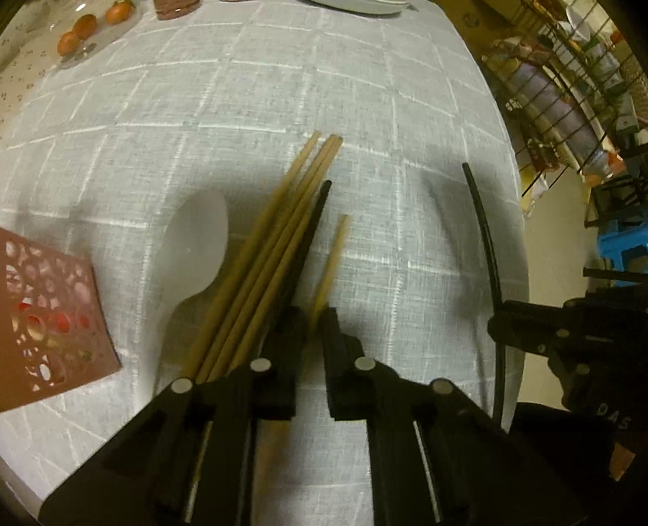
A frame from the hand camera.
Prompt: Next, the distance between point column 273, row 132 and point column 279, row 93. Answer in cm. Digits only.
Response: 3.7

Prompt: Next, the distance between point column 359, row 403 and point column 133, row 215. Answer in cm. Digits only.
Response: 14.8

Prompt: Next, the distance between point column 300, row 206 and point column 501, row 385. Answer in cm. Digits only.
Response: 17.0

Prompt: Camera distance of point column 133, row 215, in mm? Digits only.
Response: 116

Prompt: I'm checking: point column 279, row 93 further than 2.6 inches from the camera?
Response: yes

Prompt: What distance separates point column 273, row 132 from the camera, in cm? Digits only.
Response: 14.2

